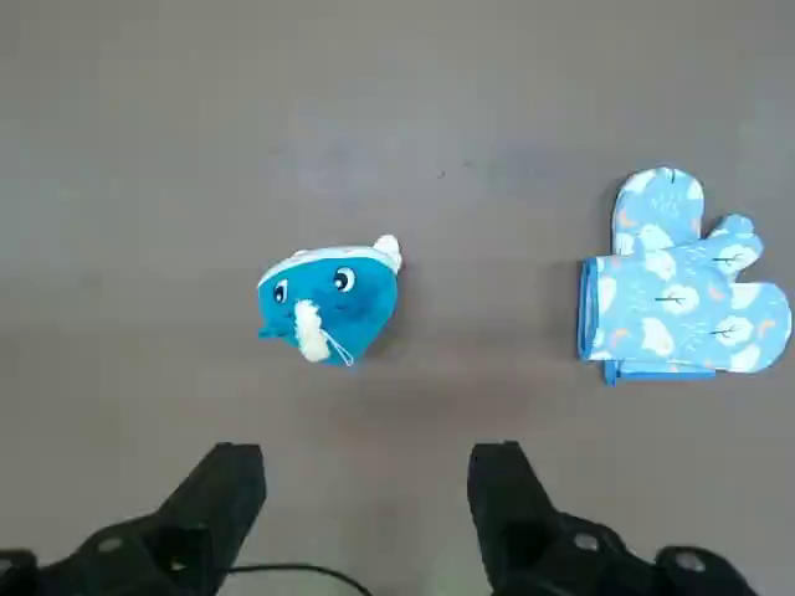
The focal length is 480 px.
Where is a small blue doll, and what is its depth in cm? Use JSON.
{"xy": [331, 303], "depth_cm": 43.2}
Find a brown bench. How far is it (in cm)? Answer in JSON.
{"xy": [411, 113], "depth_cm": 58.4}
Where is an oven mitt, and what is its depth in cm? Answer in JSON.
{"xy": [677, 298], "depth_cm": 57.2}
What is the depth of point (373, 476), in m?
0.66
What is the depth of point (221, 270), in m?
0.61
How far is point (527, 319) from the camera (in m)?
0.62
